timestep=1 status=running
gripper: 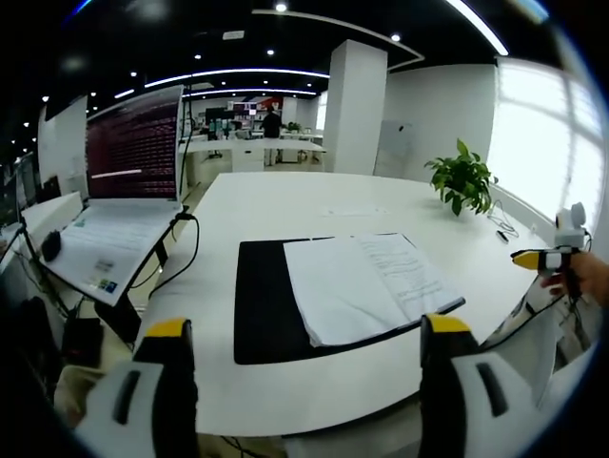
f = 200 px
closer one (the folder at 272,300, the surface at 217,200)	The folder at 272,300.
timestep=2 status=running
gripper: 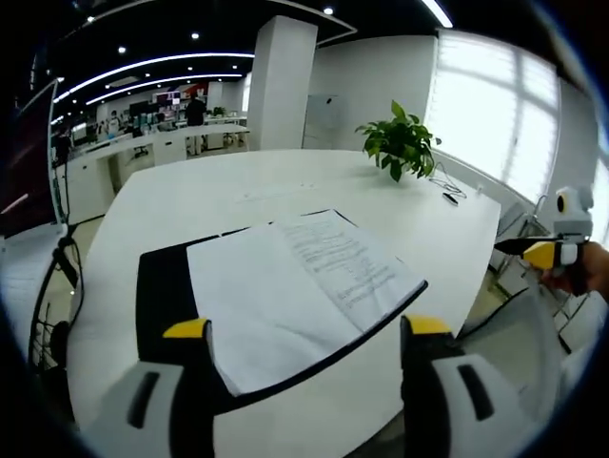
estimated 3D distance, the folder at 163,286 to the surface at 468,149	8.8 feet.
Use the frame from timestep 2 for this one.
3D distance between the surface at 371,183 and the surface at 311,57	9.1 feet.
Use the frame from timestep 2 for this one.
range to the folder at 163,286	0.8 feet.
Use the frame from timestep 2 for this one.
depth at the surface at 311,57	7.3 feet.
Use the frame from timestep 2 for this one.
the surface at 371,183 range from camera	2.6 feet.
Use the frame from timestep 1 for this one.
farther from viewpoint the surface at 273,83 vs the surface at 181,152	The surface at 273,83.
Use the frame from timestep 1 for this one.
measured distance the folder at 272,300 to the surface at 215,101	25.4 feet.
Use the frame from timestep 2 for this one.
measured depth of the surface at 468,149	5.3 feet.
